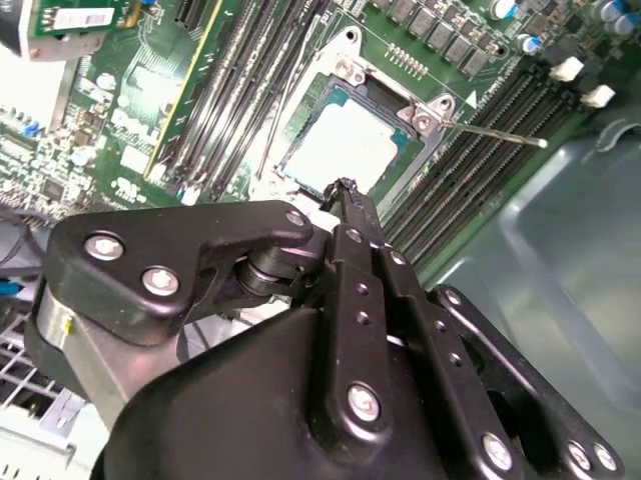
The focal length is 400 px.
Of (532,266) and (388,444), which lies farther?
(532,266)

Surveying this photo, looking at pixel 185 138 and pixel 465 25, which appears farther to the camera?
pixel 185 138

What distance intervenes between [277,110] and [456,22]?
92 millimetres

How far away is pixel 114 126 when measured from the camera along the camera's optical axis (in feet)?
0.696

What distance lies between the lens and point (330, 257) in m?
0.110

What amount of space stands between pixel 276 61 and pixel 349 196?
0.083m

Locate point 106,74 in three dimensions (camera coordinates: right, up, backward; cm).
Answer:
(-10.7, 8.2, -19.8)

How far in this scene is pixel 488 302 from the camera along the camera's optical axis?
196mm

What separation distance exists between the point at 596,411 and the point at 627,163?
0.105 m

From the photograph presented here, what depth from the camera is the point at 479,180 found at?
0.698 ft

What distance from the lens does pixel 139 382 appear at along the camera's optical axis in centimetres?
6.4

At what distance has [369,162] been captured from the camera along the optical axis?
0.678 feet

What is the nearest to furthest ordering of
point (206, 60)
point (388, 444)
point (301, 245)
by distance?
1. point (388, 444)
2. point (301, 245)
3. point (206, 60)

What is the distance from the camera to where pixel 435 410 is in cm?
7.6

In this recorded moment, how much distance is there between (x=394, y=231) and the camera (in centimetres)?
23.2

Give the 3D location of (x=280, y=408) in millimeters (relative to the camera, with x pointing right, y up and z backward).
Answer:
(-6, -28, -64)

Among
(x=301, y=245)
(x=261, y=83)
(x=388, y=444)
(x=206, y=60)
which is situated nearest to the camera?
(x=388, y=444)

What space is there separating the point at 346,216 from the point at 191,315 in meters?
0.065

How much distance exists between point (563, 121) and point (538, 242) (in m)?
0.062

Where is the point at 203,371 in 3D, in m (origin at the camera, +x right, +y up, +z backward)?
(-0.018, -0.022, -0.063)

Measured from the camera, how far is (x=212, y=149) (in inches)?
8.34

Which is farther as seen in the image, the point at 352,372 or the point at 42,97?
the point at 42,97

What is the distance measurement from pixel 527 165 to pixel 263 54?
0.480ft
